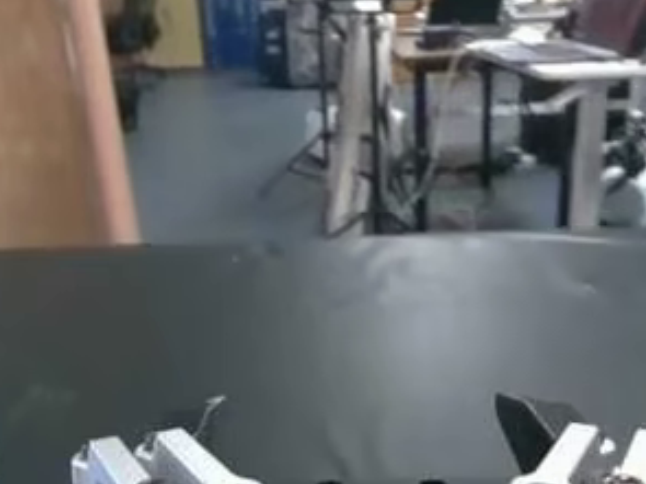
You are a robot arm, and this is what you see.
Operator: camera to the point at <20, 174> distance pls
I need it in meters.
Robot: around 1.98 meters
Operator: Which is closest to the camera between the point at <489, 292> and the point at <244, 29>?
Robot: the point at <489, 292>
Operator: What's the difference between how far the point at <248, 165> is and how far the point at <371, 406> is from the camera, in meters?
Robot: around 3.61 meters
Operator: So how far is the point at <108, 390> from the point at <20, 174>, in meters?
Robot: around 1.72 meters
Operator: Give me the depth of the point at <108, 390>. I need it in meters.
Robot: around 0.43 meters
